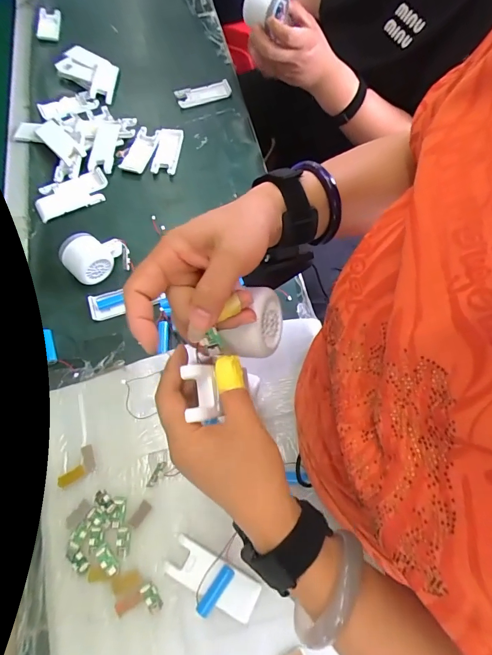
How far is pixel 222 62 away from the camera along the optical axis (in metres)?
0.801

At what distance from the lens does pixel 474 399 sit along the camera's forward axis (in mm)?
181

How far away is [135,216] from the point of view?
0.627 metres

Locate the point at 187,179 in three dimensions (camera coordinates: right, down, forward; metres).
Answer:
(-0.101, -0.257, 0.668)

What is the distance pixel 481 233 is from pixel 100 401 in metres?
0.445

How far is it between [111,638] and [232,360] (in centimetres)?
33.6

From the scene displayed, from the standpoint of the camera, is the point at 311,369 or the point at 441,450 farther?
the point at 311,369

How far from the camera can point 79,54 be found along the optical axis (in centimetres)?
76.8

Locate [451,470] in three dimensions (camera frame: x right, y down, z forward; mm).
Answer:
(102, 72, 192)

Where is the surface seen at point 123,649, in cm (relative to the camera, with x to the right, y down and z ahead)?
(-12.4, 32.5, 38.8)

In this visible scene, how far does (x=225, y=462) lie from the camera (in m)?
0.260

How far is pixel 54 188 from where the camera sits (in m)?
0.641

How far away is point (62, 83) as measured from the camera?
0.782 m

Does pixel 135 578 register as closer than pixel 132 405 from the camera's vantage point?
Yes

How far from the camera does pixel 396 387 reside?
21.1cm

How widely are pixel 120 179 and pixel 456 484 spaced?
0.663 m

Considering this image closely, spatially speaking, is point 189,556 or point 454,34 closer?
point 189,556

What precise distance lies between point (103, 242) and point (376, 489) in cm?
50.7

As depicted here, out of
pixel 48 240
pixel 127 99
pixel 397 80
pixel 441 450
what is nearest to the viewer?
pixel 441 450

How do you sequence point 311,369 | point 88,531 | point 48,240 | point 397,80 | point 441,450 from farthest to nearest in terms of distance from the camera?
point 397,80, point 48,240, point 88,531, point 311,369, point 441,450

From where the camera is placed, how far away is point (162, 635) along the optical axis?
0.395 m

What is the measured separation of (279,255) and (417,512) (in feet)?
0.715

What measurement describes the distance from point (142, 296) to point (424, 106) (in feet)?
0.831
